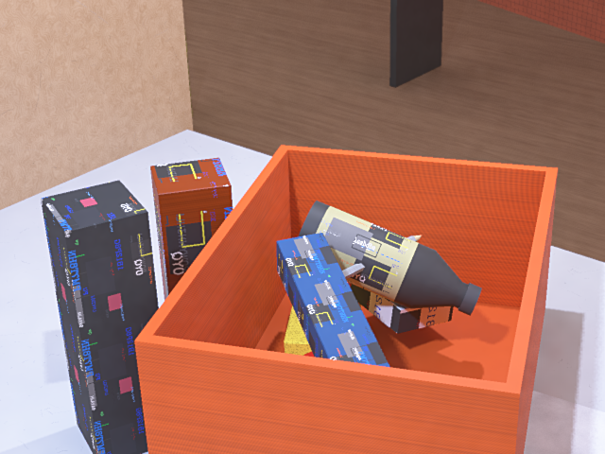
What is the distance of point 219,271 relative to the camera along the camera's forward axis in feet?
3.233

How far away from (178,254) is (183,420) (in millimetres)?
245

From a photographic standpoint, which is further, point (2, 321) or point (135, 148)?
point (135, 148)

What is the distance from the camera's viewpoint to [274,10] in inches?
204.14

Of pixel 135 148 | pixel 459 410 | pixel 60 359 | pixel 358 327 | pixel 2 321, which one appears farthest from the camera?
pixel 135 148

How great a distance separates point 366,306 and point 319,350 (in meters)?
0.211

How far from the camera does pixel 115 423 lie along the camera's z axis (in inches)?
37.37

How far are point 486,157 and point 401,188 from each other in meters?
2.465

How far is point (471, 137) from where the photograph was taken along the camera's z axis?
12.163 ft

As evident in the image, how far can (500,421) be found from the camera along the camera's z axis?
77.6 cm

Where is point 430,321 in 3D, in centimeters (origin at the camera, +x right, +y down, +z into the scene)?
(13.2, 9.7, 109.2)

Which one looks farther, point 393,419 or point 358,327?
point 358,327

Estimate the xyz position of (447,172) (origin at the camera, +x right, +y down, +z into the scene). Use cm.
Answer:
(15.4, -5.8, 112.5)

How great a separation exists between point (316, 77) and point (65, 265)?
3.504 meters

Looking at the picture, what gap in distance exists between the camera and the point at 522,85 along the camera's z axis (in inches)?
163.47

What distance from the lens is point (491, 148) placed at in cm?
361.4

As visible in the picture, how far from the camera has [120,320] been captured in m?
0.908
